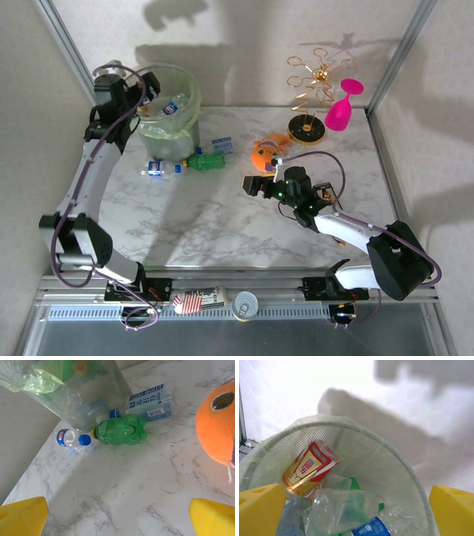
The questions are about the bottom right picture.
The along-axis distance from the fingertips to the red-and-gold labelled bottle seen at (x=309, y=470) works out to 12.0 cm.
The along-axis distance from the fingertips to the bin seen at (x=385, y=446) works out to 19.6 cm.
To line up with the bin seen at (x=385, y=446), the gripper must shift right.
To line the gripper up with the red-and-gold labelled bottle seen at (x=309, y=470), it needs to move 8.1 cm to the left.
